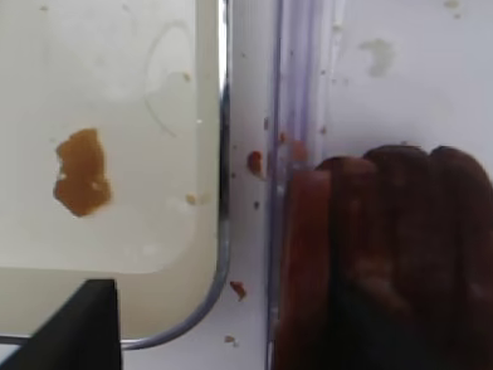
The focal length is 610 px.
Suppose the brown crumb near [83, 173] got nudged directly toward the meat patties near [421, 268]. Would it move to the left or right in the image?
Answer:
right
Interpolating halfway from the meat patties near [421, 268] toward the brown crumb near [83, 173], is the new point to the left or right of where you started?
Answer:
left
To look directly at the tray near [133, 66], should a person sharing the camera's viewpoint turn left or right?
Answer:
left
